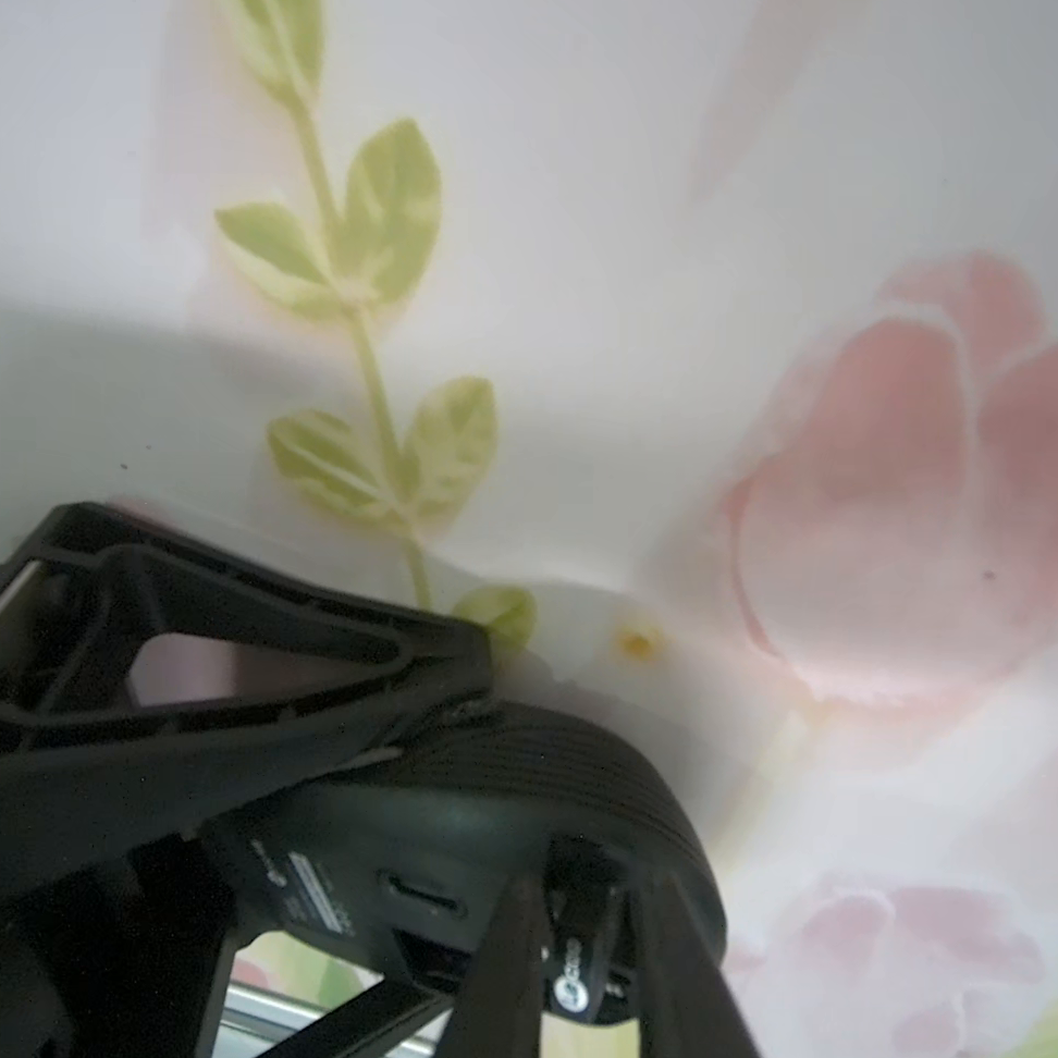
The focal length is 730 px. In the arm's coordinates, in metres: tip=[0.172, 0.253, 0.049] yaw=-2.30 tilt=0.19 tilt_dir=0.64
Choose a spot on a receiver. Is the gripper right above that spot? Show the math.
Receiver: pixel (575, 979)
Going straight down, the gripper lands at: (601, 847)
Error right in the image ≈ -0.002 m
Error up in the image ≈ -0.015 m
Image right, in the arm's axes = (cos(yaw), sin(yaw)) = (cos(-2.30), sin(-2.30)) = (-0.666, -0.746)
Image up, in the arm's axes = (-sin(yaw), cos(yaw)) = (0.746, -0.666)
Move = error right * image right + error up * image up = -0.002 * (-0.666, -0.746) + (-0.015) * (0.746, -0.666) = (-0.010, 0.011) m
Goal = tip + move = (0.172, 0.253) + (-0.010, 0.011) = (0.162, 0.264) m
Length of the move = sqrt((-0.010)^2 + 0.011^2) = 0.015 m
Lined up (within 0.02 m)? 0.015 < 0.02, so yes
